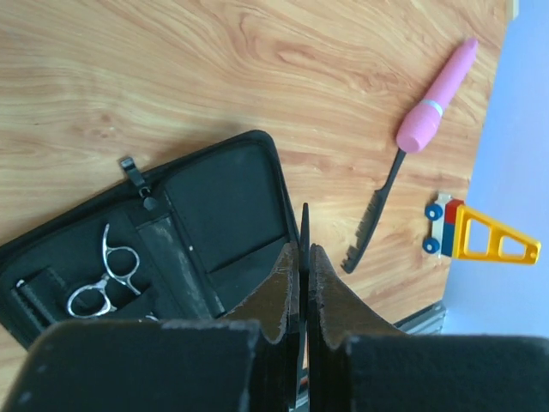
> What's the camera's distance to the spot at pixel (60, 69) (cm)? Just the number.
22.8
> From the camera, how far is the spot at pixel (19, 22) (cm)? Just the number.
21.1
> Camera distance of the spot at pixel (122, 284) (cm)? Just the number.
27.2
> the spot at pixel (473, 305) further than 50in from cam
no
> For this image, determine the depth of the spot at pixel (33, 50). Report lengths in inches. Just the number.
8.6
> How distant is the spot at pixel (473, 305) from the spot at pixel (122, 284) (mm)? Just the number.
728
